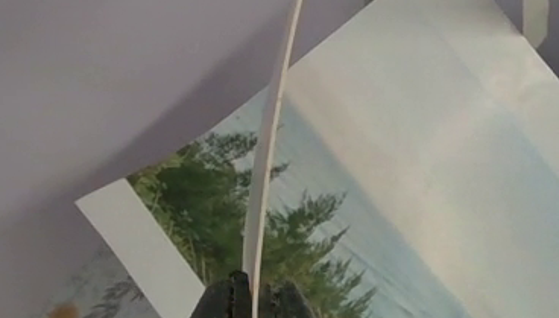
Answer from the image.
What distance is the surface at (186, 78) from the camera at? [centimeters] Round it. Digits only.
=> 60
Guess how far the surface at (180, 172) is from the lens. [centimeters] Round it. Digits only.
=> 39
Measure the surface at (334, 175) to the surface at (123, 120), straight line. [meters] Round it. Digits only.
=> 0.24
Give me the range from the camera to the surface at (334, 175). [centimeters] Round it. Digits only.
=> 40
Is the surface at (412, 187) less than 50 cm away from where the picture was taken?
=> Yes.
